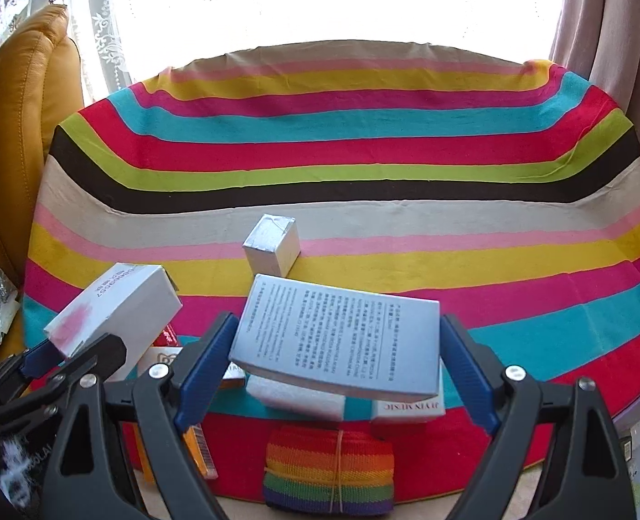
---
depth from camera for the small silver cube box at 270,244 222 mm
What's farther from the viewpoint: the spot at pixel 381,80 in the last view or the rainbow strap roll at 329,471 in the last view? the spot at pixel 381,80 in the last view
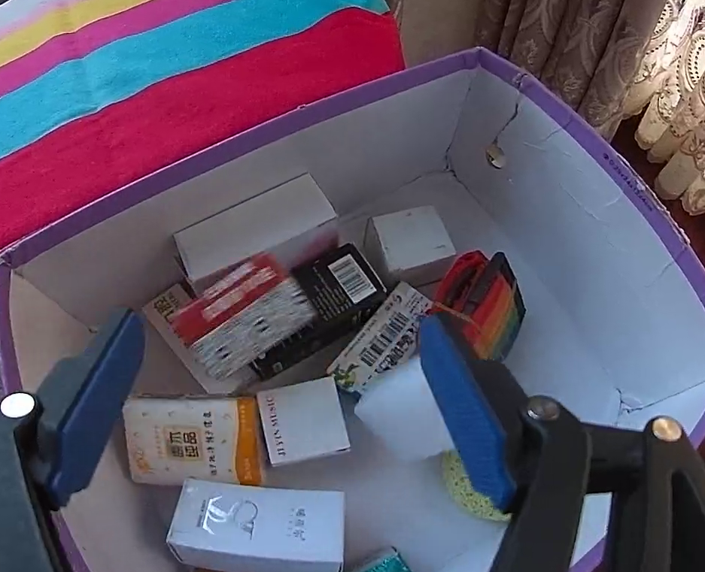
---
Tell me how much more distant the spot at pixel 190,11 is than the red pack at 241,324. 35 mm
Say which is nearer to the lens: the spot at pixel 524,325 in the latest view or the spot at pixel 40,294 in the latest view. the spot at pixel 40,294 in the latest view
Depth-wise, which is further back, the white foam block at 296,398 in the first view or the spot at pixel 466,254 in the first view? the spot at pixel 466,254 in the first view
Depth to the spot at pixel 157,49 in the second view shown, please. 239 mm
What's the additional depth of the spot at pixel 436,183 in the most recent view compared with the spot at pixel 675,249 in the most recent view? 134 mm
